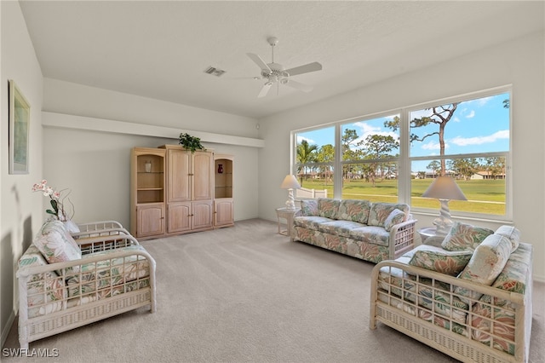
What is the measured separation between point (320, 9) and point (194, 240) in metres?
4.14

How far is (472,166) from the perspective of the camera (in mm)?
3586

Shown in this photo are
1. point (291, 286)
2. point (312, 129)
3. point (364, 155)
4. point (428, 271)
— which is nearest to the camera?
point (428, 271)

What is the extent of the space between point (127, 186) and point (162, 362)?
4241 mm

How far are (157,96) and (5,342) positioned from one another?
179 inches

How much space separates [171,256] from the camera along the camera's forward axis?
12.5 feet

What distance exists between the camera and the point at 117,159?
4977 mm

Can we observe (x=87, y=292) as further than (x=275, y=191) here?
No

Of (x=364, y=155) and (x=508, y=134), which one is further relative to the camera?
(x=364, y=155)

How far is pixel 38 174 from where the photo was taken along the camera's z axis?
369cm

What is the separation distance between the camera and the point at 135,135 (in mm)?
5121

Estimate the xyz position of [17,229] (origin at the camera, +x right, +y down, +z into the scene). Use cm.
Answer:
(-241, 46, 231)

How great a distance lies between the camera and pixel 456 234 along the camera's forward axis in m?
2.67

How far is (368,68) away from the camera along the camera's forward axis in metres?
3.82

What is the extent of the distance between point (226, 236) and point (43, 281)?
333 cm

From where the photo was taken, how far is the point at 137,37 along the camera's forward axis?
9.64ft

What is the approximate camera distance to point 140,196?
516 centimetres

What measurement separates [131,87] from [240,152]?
2999 millimetres

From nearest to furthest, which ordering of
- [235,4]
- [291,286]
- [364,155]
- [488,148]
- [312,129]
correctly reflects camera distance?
[235,4] < [291,286] < [488,148] < [364,155] < [312,129]

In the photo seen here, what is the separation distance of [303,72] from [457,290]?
2505 mm

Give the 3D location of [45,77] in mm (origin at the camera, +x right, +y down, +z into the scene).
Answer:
(-3879, -1783, 4180)

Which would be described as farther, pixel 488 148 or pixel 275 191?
pixel 275 191

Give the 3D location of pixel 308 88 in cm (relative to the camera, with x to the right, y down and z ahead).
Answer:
(50, -128, 335)
